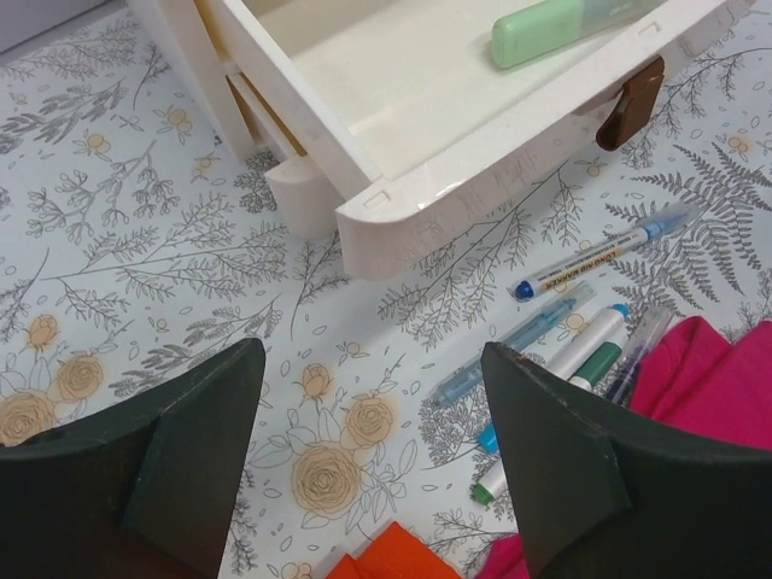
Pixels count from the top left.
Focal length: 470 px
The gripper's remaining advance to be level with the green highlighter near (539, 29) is 16 cm.
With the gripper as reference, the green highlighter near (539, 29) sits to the right.
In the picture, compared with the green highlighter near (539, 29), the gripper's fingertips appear lower.
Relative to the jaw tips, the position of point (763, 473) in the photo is lower.
